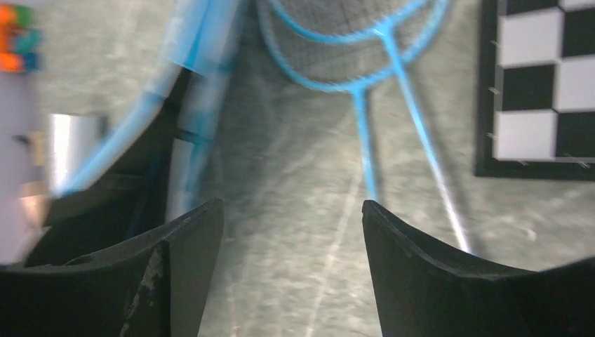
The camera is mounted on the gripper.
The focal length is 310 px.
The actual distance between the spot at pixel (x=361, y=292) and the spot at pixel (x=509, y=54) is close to 10.1 inches.
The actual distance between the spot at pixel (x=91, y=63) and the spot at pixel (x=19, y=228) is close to 16.0 inches.
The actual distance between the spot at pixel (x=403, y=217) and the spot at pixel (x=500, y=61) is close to 6.2 inches.
